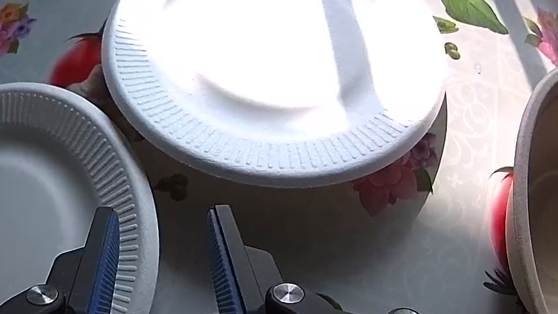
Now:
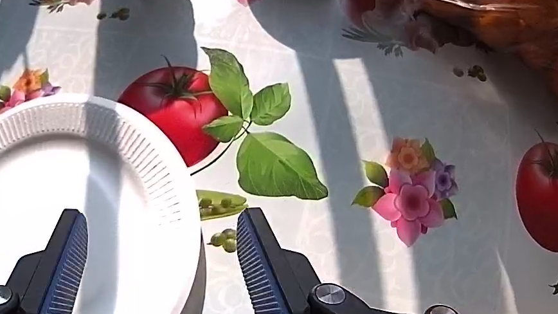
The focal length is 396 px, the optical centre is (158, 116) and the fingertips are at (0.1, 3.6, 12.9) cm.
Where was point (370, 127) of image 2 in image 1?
out of view
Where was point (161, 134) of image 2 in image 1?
out of view
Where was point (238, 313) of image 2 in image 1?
[474, 108]
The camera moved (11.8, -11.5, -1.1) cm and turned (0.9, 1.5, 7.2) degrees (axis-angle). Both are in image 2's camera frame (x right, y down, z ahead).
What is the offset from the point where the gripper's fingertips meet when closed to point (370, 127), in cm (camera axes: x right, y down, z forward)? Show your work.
Match in image 1: out of view, so can't triangulate
Estimated depth ≈ 19.4 cm
Right of the camera ≈ 11.6 cm
Down from the camera ≈ 0.6 cm
Offset = (right, down, depth) - fingertips = (11.6, 0.6, 19.4) - (0.1, 3.6, 12.9) = (11.5, -3.0, 6.5) cm
Between the fingers? no
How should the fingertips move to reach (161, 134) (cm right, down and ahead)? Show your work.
Match in image 1: out of view, so can't triangulate
Estimated depth ≈ 21.7 cm
Right of the camera = (x - centre x) × depth / focal length = (161 - 158) × 21.7 / 396 = 0.2 cm
Down from the camera = (y - centre y) × depth / focal length = (134 - 116) × 21.7 / 396 = 1.0 cm
Offset = (right, down, depth) - fingertips = (0.2, 1.0, 21.7) - (0.1, 3.6, 12.9) = (0.1, -2.6, 8.8) cm
Between the fingers? no
